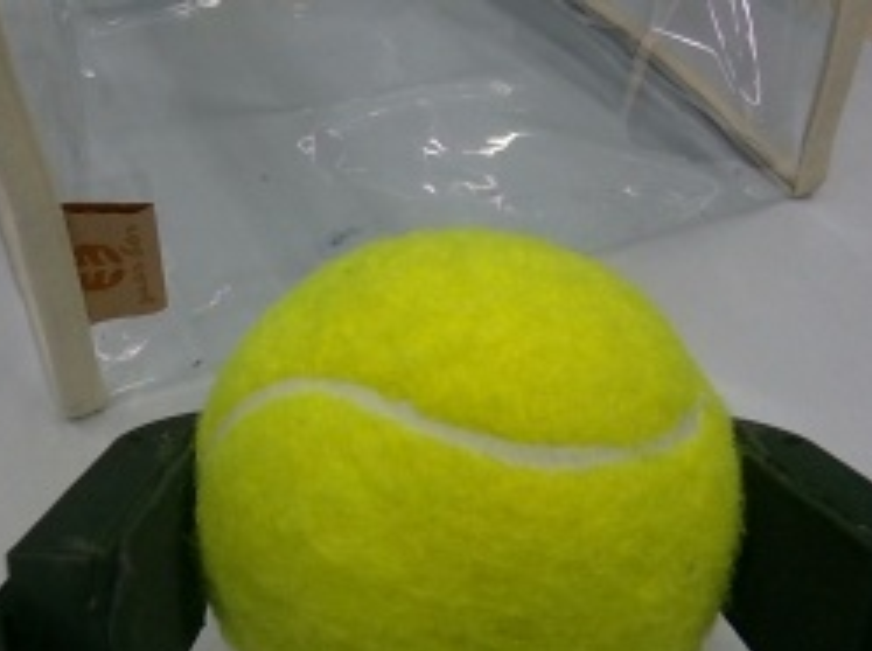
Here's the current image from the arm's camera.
<question>After spinning the image a half circle, would the small brown tag at x=110, y=229 lie left or right of centre?</question>
<answer>right</answer>
<question>Which would need a bigger patch of clear table to be put down, the small brown tag at x=110, y=229 or the tennis ball?</question>
<answer>the tennis ball</answer>
<question>For a narrow frame that holds only half the photo, left or right, which half should go in so the small brown tag at x=110, y=229 is excluded?</question>
<answer>right</answer>
<question>If a gripper can open just wide enough to grasp the small brown tag at x=110, y=229, can it open wide enough to grasp the tennis ball?</question>
<answer>no</answer>
<question>If a photographer sorted just the tennis ball and the small brown tag at x=110, y=229 into near and far layers, would the tennis ball go in the foreground or the background?</question>
<answer>the foreground</answer>
